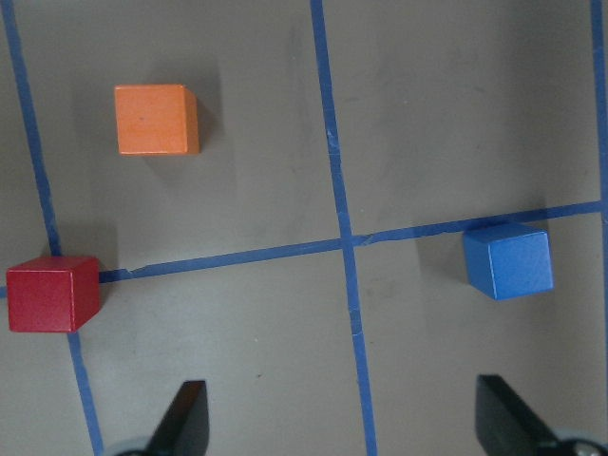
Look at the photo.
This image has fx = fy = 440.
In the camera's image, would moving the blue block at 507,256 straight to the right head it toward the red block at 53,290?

No.

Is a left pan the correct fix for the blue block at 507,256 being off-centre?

No.

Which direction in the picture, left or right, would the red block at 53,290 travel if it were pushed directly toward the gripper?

Right.

